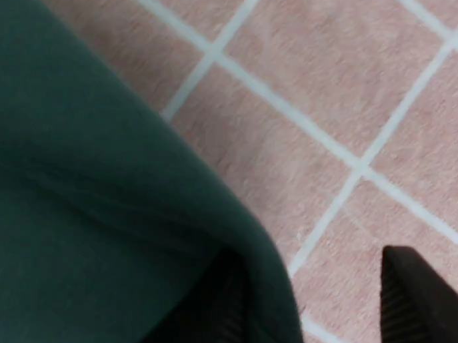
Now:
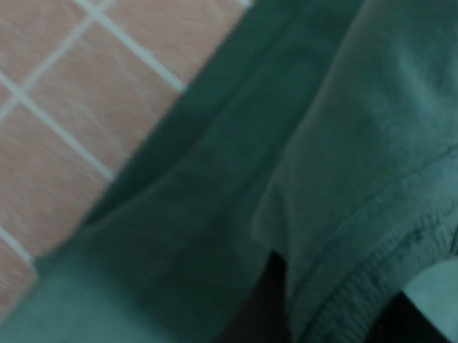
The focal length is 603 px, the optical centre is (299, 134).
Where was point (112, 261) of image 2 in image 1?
out of view
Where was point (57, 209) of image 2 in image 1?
out of view
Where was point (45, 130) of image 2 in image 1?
out of view
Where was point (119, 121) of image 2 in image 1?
out of view
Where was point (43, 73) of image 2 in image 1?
out of view
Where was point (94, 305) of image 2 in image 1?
out of view
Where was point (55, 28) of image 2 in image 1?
out of view
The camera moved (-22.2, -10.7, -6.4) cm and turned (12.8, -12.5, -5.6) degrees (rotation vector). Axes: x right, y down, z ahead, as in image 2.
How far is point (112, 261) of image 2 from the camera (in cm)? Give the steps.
In image 1: out of view, so can't triangulate
Depth ≈ 20.6 cm
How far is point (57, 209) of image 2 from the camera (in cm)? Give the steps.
In image 1: out of view, so can't triangulate
Depth ≈ 21.5 cm
